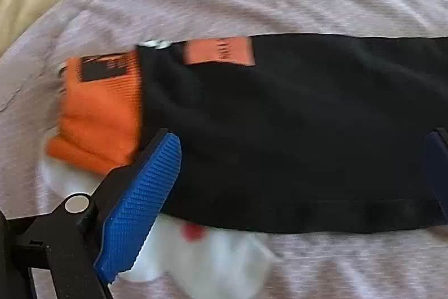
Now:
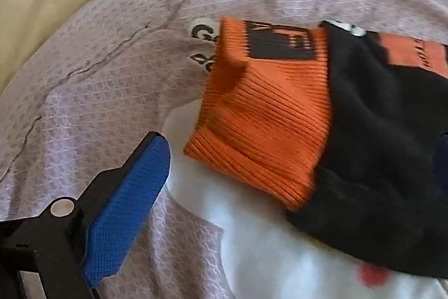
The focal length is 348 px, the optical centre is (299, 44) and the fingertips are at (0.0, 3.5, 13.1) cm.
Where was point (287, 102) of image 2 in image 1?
[107, 108]
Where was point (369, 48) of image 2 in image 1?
[171, 55]
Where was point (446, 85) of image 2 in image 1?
[244, 70]
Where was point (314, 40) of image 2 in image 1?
[128, 59]
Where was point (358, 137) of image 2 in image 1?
[162, 125]
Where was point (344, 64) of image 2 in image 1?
[150, 72]
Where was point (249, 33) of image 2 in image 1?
[83, 65]
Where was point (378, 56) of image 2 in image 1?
[179, 60]
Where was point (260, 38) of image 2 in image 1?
[90, 66]
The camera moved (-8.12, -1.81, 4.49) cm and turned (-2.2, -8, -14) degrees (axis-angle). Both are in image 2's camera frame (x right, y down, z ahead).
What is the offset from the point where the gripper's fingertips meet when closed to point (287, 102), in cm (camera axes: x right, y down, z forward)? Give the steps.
Match in image 1: (107, 108)
Lens distortion: too large to triangulate
Estimated depth ≈ 13.3 cm
Right of the camera = (x − centre x) × depth / focal length = (287 − 299) × 13.3 / 348 = -0.5 cm
Down from the camera = (y − centre y) × depth / focal length = (102 − 44) × 13.3 / 348 = 2.2 cm
Offset = (right, down, depth) − fingertips = (-0.5, 2.2, 13.3) − (0.0, 3.5, 13.1) = (-0.5, -1.3, 0.2) cm
Is that point where the fingertips would close? maybe
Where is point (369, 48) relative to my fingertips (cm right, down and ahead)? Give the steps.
Match in image 1: (171, 55)
Lens distortion: small
With the camera's turn undone = (171, 55) rotated by (2.2, 8, 14) degrees = (226, 17)
Parallax in x = 226 − 369 = -143 px
Pixels from centre = 226 − 299 = -73 px
Depth = (focal length × move right − pixels from centre × move ahead) / parallax = (348 × (-8.12) − (-73) × 4.49) / (-143) = (-2825.76 − (-327.77)) / (-143) = -2497.99 / (-143) = 17.5 cm
Right of the camera = (x − centre x) × depth / focal length = (369 − 299) × 17.5 / 348 = 3.5 cm
Down from the camera = (y − centre y) × depth / focal length = (48 − 44) × 17.5 / 348 = 0.2 cm
Offset = (right, down, depth) − fingertips = (3.5, 0.2, 17.5) − (0.0, 3.5, 13.1) = (3.5, -3.3, 4.4) cm
Is that point where the fingertips would close? no
